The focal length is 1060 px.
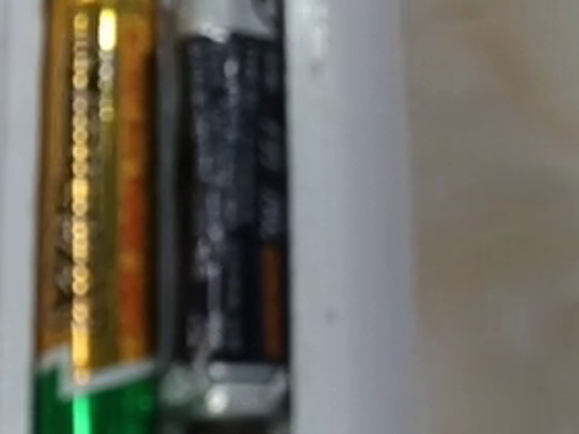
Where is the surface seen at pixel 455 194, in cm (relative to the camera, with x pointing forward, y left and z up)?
(24.7, -3.8, 0.5)

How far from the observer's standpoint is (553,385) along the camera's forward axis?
231 mm

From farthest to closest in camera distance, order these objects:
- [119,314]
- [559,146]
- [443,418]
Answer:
[559,146], [443,418], [119,314]

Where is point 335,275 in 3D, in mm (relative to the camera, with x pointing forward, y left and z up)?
(88, -4, -5)

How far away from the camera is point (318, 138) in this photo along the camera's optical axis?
0.090 m

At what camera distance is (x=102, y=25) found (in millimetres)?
88

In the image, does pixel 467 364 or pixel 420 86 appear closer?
pixel 467 364

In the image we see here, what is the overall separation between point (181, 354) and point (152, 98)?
0.071 feet

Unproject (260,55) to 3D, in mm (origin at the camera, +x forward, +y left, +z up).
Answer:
(90, 2, 14)

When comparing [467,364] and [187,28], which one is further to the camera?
[467,364]

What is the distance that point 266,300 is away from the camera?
0.281ft

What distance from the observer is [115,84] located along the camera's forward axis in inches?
3.42

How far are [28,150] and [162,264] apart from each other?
15mm

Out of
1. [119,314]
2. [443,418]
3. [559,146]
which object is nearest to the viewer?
[119,314]

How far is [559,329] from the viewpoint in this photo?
23.7 cm

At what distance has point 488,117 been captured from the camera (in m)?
0.257

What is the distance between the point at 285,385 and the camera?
0.085 m

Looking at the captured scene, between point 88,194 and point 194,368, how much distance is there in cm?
1.6

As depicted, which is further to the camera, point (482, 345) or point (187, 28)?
point (482, 345)

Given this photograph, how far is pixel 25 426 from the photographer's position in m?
0.080

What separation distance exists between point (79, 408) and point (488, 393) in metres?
0.161
